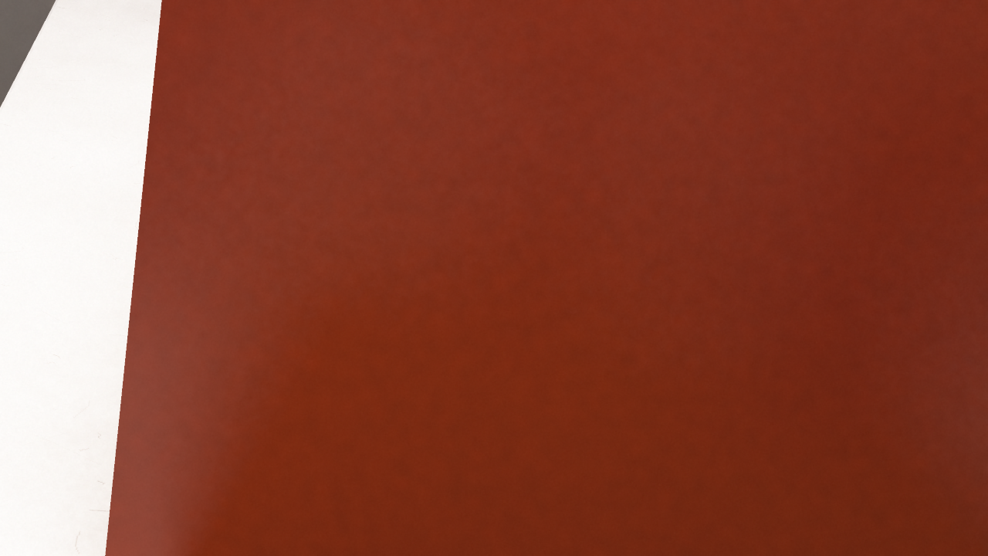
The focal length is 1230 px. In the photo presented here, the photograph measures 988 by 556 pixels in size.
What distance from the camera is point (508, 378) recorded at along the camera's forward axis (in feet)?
0.860

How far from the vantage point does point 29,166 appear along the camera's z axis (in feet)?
1.620

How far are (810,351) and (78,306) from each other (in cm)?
25.1

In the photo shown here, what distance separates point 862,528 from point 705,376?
0.180 feet

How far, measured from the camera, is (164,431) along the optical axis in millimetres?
269

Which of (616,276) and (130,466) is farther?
(130,466)

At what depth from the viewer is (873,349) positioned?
25.8 centimetres

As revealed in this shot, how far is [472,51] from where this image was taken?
0.232 meters

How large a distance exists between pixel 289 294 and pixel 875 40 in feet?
0.412

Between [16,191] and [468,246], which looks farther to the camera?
[16,191]

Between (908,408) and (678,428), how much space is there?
49mm

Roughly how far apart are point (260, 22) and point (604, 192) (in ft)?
0.242

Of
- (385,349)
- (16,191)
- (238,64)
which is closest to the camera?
(238,64)

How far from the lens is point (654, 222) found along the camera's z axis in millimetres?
246

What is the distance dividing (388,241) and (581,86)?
0.164 feet

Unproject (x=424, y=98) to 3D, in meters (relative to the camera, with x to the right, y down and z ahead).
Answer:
(-0.013, -0.034, 0.236)

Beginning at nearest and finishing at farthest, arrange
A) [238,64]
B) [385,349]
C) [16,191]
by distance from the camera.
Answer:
[238,64]
[385,349]
[16,191]

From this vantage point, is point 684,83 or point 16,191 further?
point 16,191

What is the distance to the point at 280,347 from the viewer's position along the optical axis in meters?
0.259

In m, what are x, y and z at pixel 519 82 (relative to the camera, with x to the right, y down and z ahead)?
(0.005, -0.037, 0.234)

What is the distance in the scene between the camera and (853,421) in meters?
0.266

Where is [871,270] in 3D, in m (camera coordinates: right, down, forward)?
(0.077, -0.001, 0.250)

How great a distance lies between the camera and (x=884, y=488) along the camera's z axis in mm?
273
